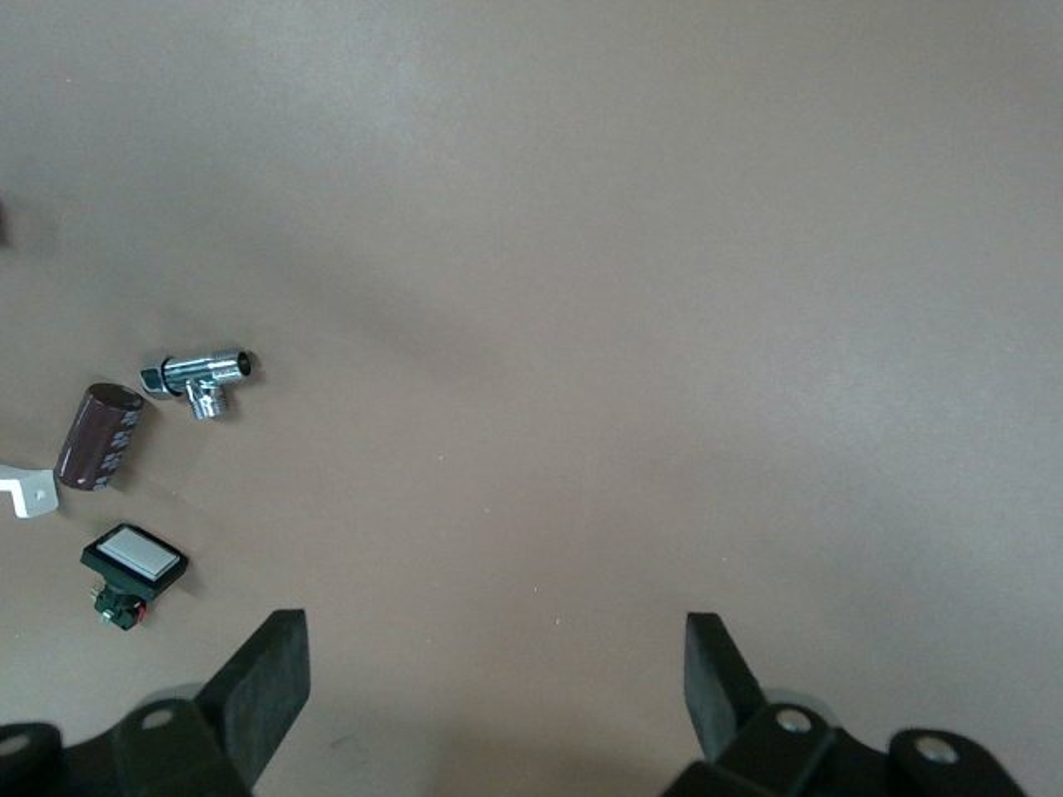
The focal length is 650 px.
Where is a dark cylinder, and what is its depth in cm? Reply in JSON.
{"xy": [108, 414], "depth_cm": 37.2}
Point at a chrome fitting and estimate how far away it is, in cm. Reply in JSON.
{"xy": [196, 377], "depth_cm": 36.9}
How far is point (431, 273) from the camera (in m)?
0.366
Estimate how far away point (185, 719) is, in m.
0.107
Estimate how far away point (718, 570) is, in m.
0.388
